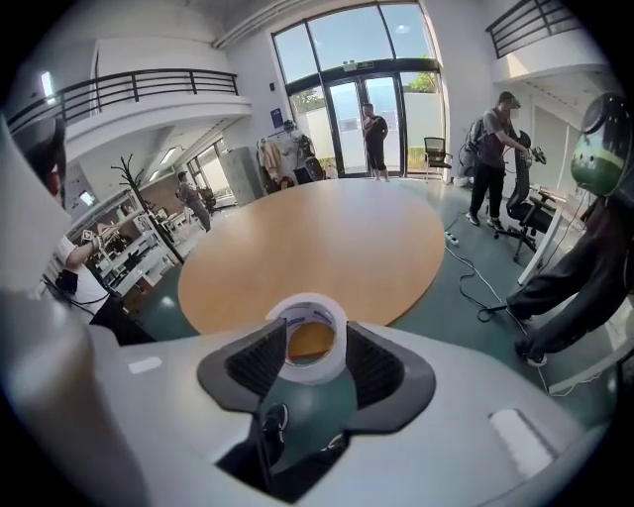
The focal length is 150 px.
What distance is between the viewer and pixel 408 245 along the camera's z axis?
321 millimetres

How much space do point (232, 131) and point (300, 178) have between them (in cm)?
318.0

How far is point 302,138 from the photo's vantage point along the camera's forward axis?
7.286ft

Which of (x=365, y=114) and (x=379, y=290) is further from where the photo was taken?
(x=365, y=114)

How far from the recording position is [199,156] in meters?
4.595

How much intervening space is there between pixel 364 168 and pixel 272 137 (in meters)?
2.483

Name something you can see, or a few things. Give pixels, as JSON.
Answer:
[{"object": "roll", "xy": [312, 373]}]

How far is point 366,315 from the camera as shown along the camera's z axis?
0.728 ft

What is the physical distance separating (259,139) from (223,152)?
1944 millimetres

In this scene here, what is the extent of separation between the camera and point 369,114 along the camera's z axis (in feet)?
7.432

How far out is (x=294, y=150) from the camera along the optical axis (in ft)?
7.714

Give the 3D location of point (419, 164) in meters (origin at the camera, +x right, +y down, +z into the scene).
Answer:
(2.399, -1.937, 2.884)

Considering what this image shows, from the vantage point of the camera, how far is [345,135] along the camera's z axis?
3103mm

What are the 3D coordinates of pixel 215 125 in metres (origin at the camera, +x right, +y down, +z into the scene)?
(-3.103, -3.666, 3.219)

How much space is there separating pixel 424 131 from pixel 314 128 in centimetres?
258.4

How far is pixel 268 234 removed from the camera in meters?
0.488

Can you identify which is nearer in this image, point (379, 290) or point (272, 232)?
point (379, 290)

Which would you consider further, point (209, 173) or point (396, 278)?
point (209, 173)
